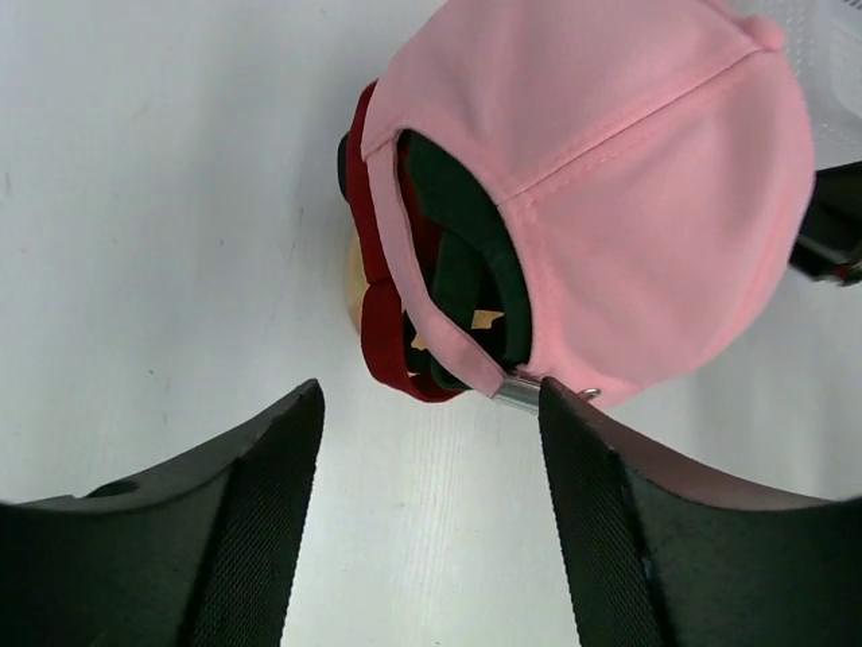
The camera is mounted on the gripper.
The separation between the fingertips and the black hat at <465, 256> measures 53 mm.
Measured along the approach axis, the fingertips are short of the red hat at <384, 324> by 50 mm.
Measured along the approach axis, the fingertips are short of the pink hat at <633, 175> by 53 mm.
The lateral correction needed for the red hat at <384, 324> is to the left.
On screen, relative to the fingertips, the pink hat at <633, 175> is higher.
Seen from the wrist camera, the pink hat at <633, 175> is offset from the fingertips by 61 mm to the right.
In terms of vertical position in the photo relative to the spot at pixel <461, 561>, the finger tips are further up.
